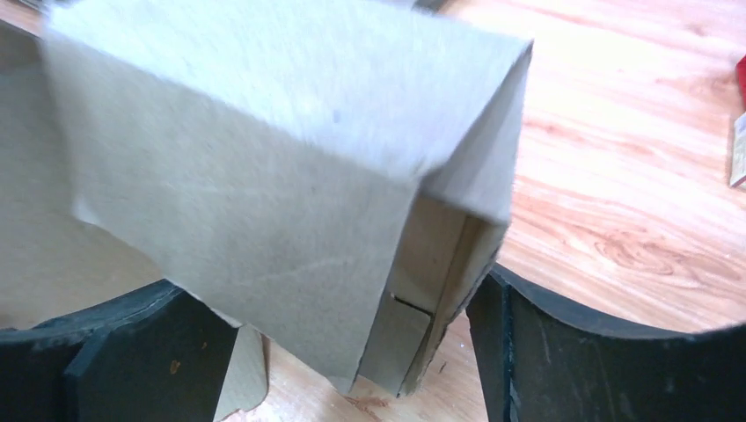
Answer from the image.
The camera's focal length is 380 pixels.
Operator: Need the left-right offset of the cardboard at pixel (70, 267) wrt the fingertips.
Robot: Close to 9.6 cm to the left.
